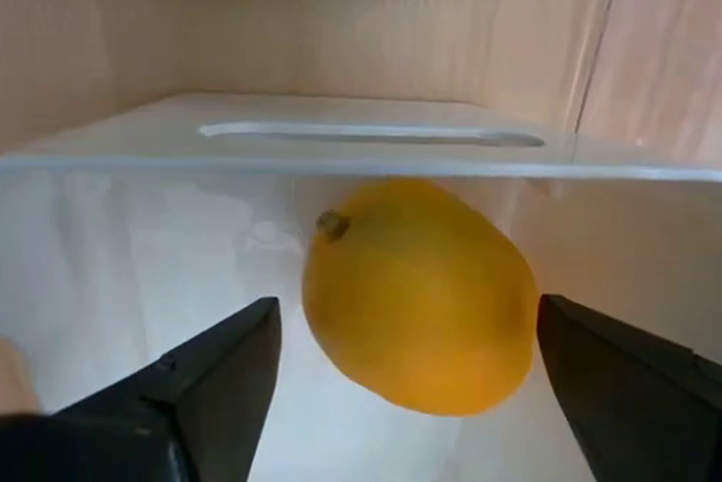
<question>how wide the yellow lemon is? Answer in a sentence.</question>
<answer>Side to side, the width of the yellow lemon is about 6.2 cm.</answer>
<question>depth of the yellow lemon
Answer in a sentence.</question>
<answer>The estimated depth of the yellow lemon from the camera is 10.2 cm.</answer>
